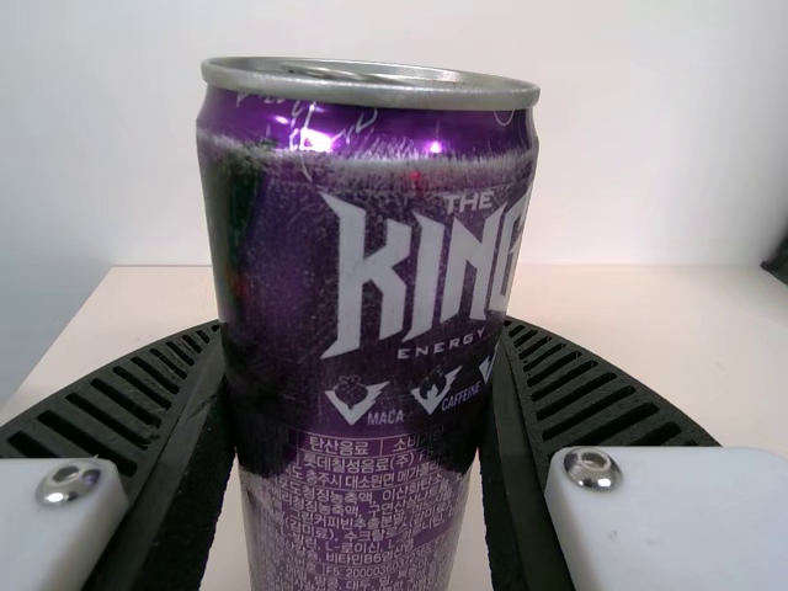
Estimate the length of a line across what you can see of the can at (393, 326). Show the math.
True size: about 5.1 cm
Endpoints: (221, 323), (501, 328)
Size in the image = sqrt((501 - 221)^2 + (328 - 323)^2) = 280 px
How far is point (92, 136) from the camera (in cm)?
27.5
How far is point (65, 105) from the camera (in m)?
0.265
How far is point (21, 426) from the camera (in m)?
0.079
